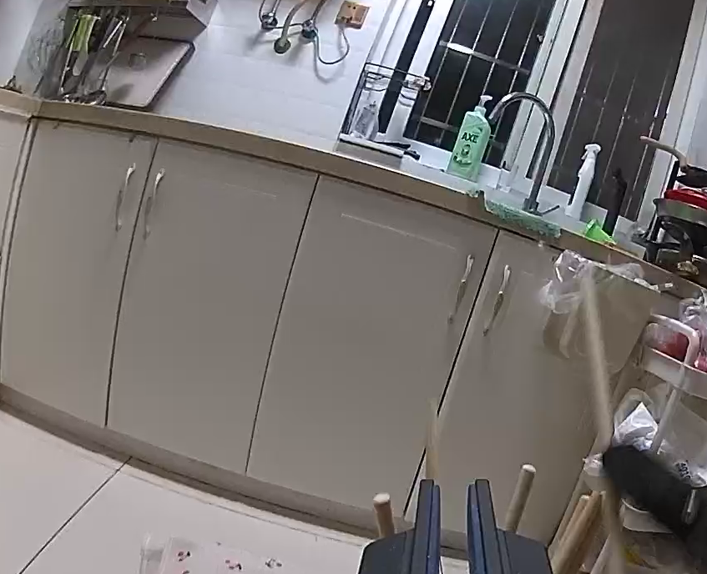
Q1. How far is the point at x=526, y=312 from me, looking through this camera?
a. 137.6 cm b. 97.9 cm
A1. b

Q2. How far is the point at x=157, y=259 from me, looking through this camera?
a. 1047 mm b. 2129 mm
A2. a

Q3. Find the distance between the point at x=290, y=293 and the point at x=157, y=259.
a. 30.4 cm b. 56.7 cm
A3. a

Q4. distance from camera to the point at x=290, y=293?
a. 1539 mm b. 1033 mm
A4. b

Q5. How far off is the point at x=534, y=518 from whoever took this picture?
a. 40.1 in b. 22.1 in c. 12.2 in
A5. a

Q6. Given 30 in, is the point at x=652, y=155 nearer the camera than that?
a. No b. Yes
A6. a

